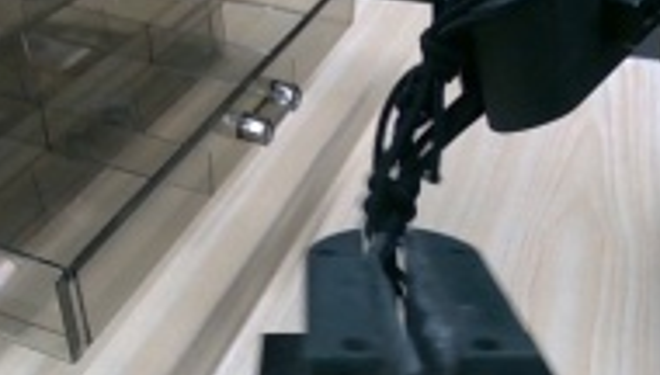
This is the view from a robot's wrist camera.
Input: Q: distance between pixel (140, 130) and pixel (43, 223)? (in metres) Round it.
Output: 0.07 metres
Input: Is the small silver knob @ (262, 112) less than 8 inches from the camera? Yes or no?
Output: no
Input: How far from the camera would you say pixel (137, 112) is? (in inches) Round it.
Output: 13 inches
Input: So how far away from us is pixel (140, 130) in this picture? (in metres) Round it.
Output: 0.35 metres
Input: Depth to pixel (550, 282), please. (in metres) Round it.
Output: 0.27 metres
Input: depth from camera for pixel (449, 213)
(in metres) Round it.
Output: 0.30 metres
